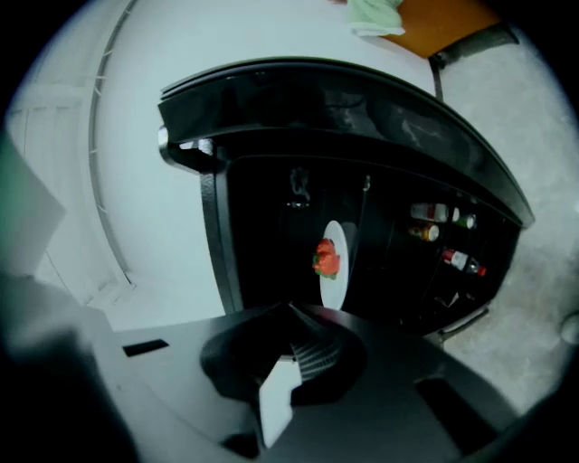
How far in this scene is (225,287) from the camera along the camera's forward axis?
160 millimetres

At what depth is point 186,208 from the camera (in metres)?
0.689

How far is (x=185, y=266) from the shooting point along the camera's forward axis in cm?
86.3

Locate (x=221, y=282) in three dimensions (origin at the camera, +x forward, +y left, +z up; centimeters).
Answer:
(15.9, 8.9, -6.6)

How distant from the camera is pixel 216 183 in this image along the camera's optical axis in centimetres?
12.3

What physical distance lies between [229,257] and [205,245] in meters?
0.803

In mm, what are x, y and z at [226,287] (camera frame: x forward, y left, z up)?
(160, 82, -72)

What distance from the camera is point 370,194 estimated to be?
40.6 cm

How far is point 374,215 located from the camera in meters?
0.424

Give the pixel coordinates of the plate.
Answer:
[336, 280]

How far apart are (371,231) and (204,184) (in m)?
0.493

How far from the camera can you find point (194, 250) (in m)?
0.809

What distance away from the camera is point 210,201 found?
128mm

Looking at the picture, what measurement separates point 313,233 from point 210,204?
13.76 inches
